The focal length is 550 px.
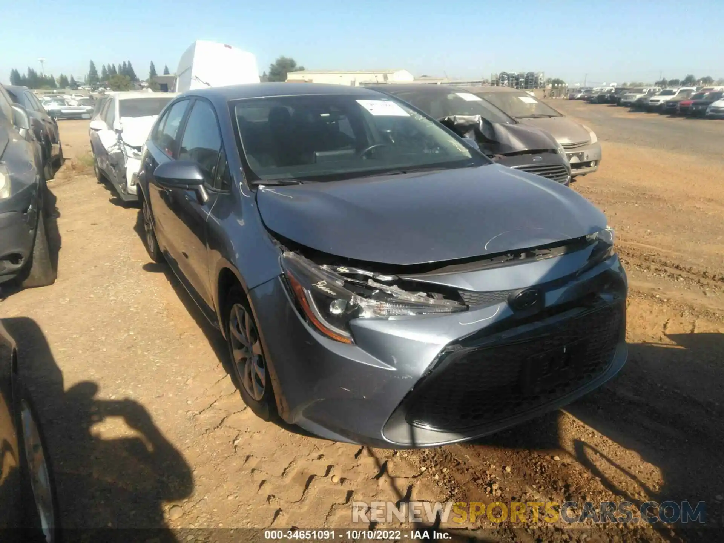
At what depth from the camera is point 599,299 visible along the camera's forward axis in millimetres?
2527

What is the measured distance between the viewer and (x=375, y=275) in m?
2.26

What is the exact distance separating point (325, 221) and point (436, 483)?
130cm

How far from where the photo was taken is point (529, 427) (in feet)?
9.41

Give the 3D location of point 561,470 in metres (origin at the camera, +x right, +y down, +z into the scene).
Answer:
(0.93, 0.93, 2.55)

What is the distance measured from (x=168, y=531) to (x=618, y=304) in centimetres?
226

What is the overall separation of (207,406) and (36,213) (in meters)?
2.53

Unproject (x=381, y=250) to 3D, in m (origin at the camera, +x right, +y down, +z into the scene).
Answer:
(0.08, -0.09, 2.27)

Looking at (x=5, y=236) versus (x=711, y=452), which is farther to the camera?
(x=5, y=236)

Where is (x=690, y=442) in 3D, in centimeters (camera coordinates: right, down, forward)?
(161, 84, 270)

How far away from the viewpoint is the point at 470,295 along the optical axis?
2.24 m

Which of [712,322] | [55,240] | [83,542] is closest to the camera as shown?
[83,542]

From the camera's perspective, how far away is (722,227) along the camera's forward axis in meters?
6.15

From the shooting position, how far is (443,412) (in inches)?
89.8

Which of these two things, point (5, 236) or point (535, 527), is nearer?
point (535, 527)

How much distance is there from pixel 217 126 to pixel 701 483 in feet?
10.4

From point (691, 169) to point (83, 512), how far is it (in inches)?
445

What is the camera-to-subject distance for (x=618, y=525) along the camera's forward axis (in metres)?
2.25

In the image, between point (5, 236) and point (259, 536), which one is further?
point (5, 236)

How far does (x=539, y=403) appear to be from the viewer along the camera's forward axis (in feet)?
8.04

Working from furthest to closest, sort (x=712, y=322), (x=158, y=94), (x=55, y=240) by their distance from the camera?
1. (x=158, y=94)
2. (x=55, y=240)
3. (x=712, y=322)

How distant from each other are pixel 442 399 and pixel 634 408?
1.37 m

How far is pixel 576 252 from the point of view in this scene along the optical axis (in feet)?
8.27
